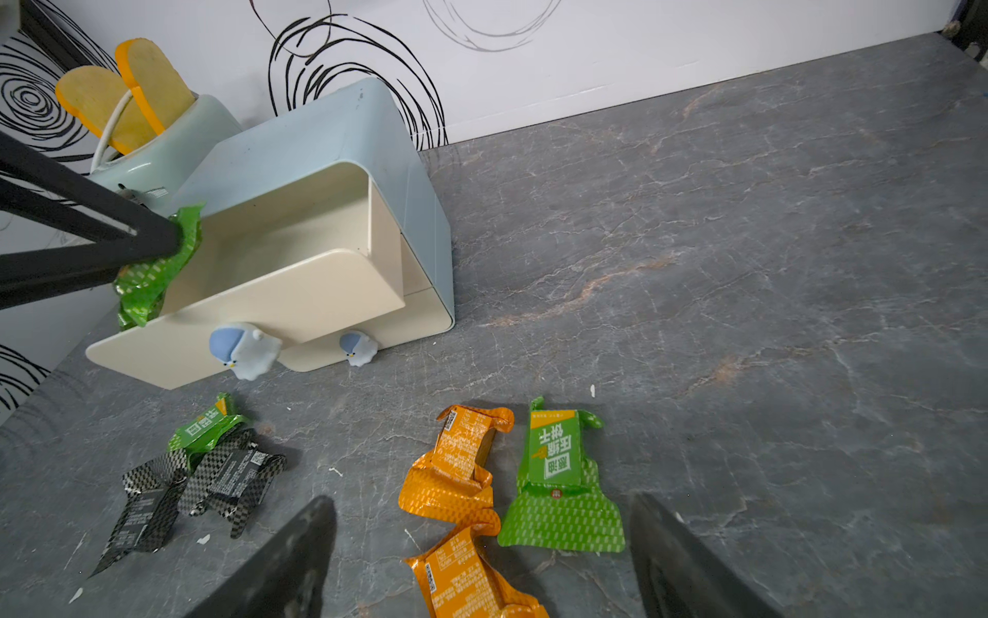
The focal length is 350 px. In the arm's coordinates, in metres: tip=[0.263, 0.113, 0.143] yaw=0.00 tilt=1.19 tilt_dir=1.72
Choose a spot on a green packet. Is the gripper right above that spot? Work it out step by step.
Green packet: pixel (561, 511)
Spot straight below the gripper: (567, 564)
Gap right in the image ≈ 0.001 m
Gap up in the image ≈ 0.022 m
Image right, in the arm's axes = (cos(yaw), sin(yaw)) = (cos(0.00), sin(0.00)) = (1.000, 0.000)
Image up, in the arm's axes = (-sin(yaw), cos(yaw)) = (0.000, 1.000)
Move = gap right × image right + gap up × image up = 0.001 × (1.000, 0.000) + 0.022 × (0.000, 1.000) = (0.001, 0.022) m
New position = tip + move = (0.263, 0.113) + (0.001, 0.022) = (0.264, 0.135) m
Distance to move = √(0.001² + 0.022²) = 0.022 m
Lined up (within 0.02 m)? 0.022 ≥ 0.02, so no
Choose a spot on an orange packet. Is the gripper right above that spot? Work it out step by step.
Orange packet: pixel (447, 490)
Spot straight below the gripper: (567, 564)
Gap right in the image ≈ -0.068 m
Gap up in the image ≈ 0.036 m
Image right, in the arm's axes = (cos(yaw), sin(yaw)) = (cos(0.00), sin(0.00)) = (1.000, 0.000)
Image up, in the arm's axes = (-sin(yaw), cos(yaw)) = (0.000, 1.000)
Move = gap right × image right + gap up × image up = -0.068 × (1.000, 0.000) + 0.036 × (0.000, 1.000) = (-0.068, 0.036) m
New position = tip + move = (0.263, 0.113) + (-0.068, 0.036) = (0.195, 0.149) m
Distance to move = √((-0.068)² + 0.036²) = 0.077 m
Lined up (within 0.02 m)? 0.077 ≥ 0.02, so no
